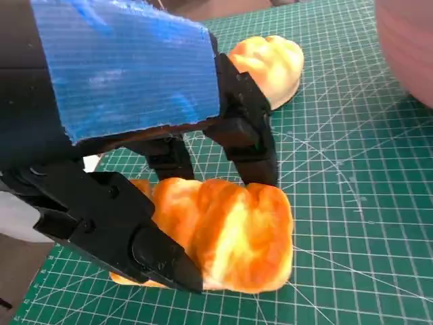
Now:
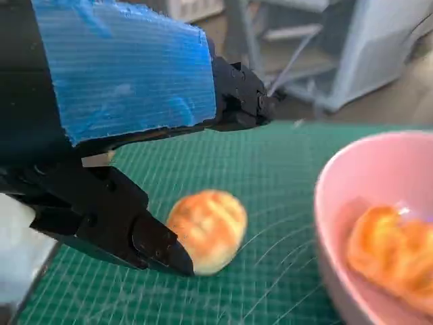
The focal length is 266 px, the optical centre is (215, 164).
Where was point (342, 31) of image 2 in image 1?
out of view
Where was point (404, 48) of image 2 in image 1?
out of view
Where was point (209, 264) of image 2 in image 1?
[268, 90]
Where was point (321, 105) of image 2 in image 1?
hidden
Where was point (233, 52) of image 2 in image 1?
out of view
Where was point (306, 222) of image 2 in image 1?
[372, 61]
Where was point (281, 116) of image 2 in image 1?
hidden
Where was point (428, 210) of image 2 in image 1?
out of view
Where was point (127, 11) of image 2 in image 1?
on the gripper
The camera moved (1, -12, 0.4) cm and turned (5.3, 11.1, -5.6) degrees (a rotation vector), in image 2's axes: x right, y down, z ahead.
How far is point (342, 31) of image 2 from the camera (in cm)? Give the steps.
Match in image 1: out of view, so can't triangulate
Depth by eye ≈ 115.0 cm
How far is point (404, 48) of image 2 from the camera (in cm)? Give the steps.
Match in image 1: out of view, so can't triangulate
Depth by eye ≈ 144.3 cm
